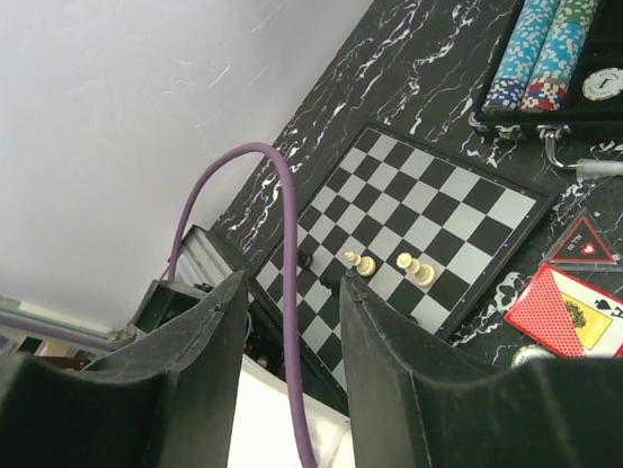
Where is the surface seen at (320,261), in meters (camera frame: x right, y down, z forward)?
(0.012, 0.037, 0.609)

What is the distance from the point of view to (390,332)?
0.306ft

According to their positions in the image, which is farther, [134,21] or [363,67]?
[363,67]

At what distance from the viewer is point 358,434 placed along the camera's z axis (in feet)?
0.36

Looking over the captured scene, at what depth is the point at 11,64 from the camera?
626mm

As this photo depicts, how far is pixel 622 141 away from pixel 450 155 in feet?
0.57

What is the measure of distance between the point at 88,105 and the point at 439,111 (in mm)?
553

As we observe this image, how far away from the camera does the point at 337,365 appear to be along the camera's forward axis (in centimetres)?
52.3

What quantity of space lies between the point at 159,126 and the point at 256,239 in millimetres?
269

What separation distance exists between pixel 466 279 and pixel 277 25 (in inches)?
23.61

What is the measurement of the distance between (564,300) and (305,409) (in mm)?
285

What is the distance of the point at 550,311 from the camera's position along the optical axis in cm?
40.0

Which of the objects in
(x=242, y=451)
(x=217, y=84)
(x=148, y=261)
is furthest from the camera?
(x=148, y=261)

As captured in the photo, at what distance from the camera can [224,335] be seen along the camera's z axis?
103 millimetres

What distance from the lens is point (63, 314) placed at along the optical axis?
2.754 ft

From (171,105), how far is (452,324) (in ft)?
1.96

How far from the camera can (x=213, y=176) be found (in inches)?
34.52

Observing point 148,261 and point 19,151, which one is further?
point 148,261

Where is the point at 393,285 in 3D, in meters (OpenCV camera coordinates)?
(0.095, 0.060, 0.517)

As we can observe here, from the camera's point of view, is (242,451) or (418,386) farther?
(242,451)

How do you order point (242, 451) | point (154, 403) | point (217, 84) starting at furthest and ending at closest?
point (217, 84) → point (242, 451) → point (154, 403)

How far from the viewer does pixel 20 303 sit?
0.79 m

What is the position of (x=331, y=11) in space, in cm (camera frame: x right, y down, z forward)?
(4.0, -43.6, 85.6)
